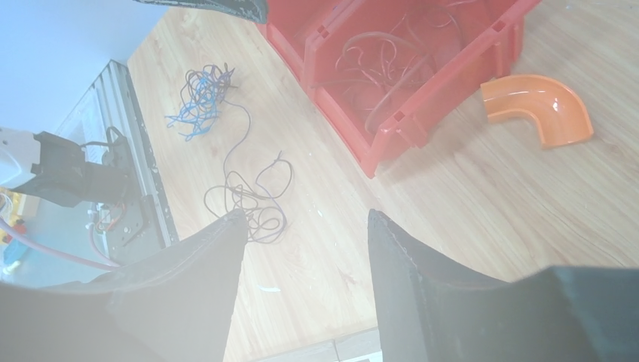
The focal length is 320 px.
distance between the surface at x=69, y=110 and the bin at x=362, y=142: 29.6 inches
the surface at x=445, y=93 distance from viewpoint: 10.3 inches
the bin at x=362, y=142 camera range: 11.6 inches
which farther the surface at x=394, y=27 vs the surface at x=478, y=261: the surface at x=394, y=27
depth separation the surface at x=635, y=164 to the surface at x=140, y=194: 11.6 inches
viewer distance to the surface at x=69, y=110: 28.7 inches
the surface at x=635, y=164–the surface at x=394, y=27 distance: 8.8 inches
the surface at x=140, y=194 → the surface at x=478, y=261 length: 19.5 inches
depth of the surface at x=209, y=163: 18.3 inches
